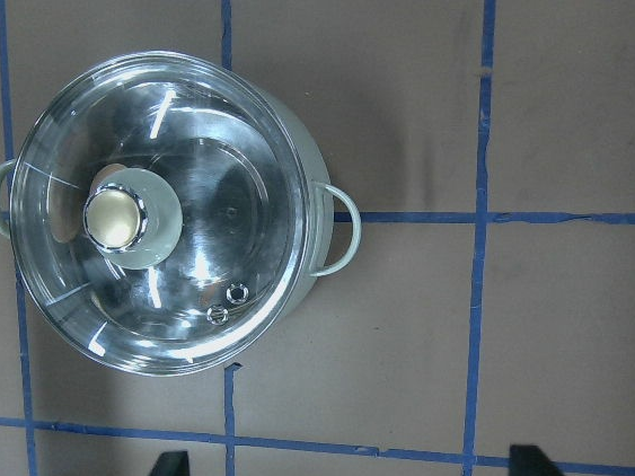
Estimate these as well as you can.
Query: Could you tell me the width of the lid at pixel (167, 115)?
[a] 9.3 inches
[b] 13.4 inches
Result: [a] 9.3 inches
